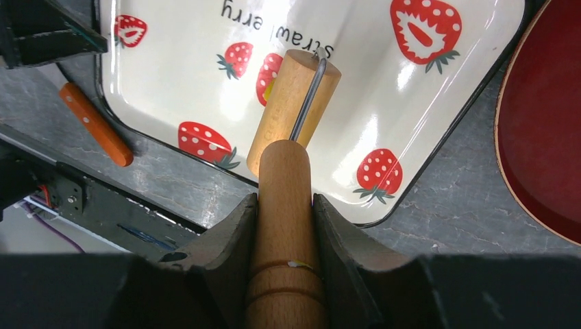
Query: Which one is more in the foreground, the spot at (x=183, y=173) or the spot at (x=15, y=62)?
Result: That would be the spot at (x=15, y=62).
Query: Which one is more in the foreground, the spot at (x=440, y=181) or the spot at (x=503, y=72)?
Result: That would be the spot at (x=503, y=72).
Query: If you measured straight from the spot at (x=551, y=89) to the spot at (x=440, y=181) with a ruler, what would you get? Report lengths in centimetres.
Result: My estimate is 11.5 centimetres.
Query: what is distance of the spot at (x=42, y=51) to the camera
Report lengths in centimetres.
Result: 25.3 centimetres.
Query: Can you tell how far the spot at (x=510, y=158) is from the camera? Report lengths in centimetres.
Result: Around 26.5 centimetres.
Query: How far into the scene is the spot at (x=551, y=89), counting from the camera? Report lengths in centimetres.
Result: Looks like 23.2 centimetres.
